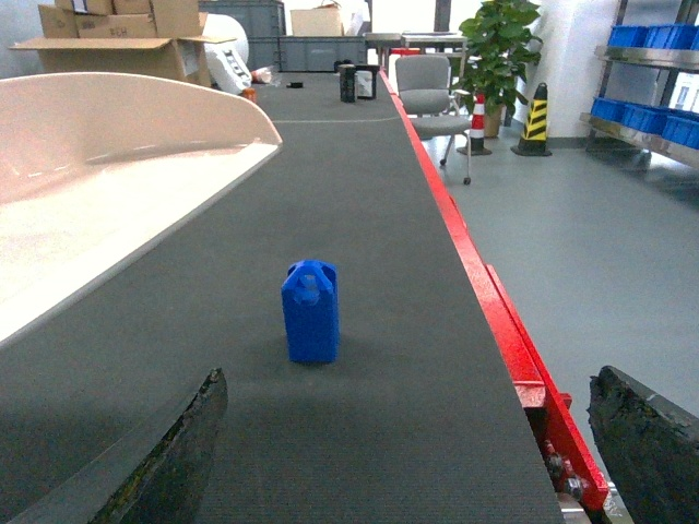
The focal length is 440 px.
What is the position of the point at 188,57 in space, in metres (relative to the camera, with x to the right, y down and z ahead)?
(-0.573, -0.730, 1.486)

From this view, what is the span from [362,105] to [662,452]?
1764mm

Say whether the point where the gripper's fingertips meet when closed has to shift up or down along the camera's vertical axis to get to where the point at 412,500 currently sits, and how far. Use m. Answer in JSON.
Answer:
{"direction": "down", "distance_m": 0.133}

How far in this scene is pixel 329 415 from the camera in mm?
359

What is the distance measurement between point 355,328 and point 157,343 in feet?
0.663

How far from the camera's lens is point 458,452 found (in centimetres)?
32.7

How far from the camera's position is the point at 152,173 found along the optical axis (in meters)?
0.309

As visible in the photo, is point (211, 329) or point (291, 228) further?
point (291, 228)

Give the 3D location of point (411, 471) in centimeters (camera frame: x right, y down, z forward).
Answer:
(3.9, 14.5, 31.5)

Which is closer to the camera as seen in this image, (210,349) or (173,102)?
(173,102)

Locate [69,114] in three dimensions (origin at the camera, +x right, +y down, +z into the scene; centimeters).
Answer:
(-21.0, -11.5, 31.9)

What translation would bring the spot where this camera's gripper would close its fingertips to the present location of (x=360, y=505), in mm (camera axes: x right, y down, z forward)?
(-6, 135, 192)

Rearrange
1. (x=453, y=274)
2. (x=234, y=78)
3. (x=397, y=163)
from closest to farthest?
(x=453, y=274), (x=397, y=163), (x=234, y=78)

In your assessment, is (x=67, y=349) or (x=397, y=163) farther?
(x=397, y=163)

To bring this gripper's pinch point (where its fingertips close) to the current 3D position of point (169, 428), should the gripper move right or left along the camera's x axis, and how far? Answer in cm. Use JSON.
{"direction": "left", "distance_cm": 4.2}

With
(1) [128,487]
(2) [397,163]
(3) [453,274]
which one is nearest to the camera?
(1) [128,487]

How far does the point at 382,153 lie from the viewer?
42.35 inches

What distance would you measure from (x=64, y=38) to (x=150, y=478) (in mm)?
1741

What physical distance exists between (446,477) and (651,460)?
0.260 m

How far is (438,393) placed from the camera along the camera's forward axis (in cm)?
37.8

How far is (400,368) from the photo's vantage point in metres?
0.406

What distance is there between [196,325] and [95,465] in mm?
424

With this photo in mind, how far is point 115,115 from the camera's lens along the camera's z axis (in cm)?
32.5

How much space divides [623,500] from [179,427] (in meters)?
0.088

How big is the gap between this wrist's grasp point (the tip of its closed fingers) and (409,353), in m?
0.329

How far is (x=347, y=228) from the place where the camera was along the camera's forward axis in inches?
27.61

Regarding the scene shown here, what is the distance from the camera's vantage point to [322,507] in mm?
295
